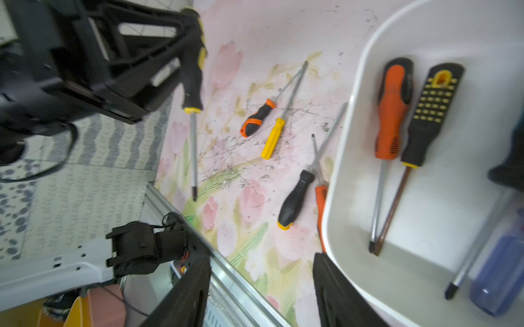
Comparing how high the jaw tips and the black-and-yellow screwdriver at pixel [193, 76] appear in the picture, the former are lower.
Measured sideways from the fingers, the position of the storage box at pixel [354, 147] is 10.0cm to the right.
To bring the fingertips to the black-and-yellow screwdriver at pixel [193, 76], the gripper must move 5.8cm to the left, 7.7cm up and 10.6cm forward.
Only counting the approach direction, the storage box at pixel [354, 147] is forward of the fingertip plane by 11.9cm.
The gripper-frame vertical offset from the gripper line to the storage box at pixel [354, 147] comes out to 1.1cm up.
